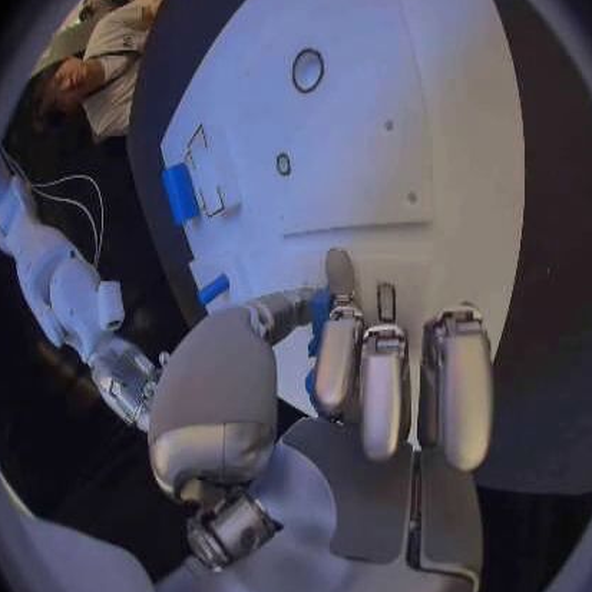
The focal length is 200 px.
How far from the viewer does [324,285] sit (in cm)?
15.5

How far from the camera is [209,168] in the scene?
0.548 ft

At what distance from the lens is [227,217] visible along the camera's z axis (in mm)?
211

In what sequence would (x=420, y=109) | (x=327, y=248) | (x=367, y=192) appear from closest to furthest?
(x=420, y=109) < (x=367, y=192) < (x=327, y=248)

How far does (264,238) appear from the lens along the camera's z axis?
7.21 inches

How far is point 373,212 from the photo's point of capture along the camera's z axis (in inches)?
4.08

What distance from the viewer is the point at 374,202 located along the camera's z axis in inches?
3.95

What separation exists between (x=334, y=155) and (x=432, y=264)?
0.08 m

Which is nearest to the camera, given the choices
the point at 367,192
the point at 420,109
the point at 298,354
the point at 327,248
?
the point at 420,109

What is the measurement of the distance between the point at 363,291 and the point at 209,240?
223mm

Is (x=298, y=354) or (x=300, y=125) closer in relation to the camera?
(x=300, y=125)

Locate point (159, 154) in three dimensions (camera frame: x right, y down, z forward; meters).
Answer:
(-0.252, -0.209, 0.273)

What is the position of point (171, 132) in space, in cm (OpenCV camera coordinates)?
(-18.7, -19.4, 21.8)

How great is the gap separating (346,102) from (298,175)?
51mm

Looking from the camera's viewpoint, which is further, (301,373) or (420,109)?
(301,373)

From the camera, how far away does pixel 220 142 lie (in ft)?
0.51

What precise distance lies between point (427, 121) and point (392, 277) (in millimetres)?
77

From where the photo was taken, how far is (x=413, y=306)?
11.3cm

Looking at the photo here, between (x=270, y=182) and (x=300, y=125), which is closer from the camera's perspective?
(x=300, y=125)

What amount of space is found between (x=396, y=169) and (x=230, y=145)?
0.15 m

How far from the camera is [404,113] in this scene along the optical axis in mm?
70

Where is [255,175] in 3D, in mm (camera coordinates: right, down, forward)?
(-35, -83, 154)

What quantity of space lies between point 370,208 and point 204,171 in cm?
16.9
